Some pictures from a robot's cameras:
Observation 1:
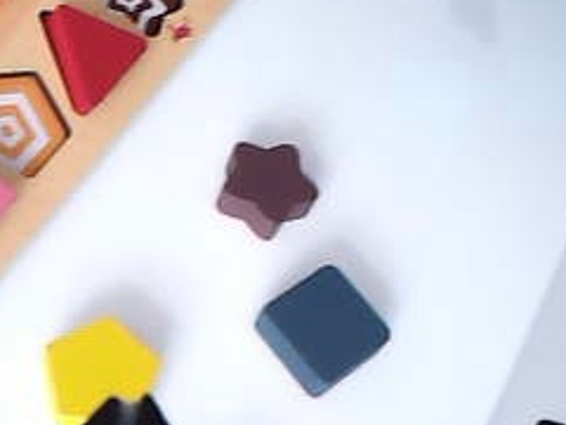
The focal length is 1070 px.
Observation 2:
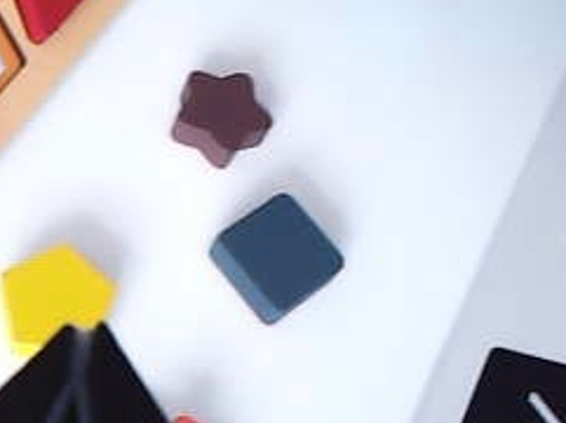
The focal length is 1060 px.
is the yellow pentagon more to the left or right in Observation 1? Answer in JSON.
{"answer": "left"}
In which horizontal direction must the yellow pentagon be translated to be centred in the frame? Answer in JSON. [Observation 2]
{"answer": "right"}
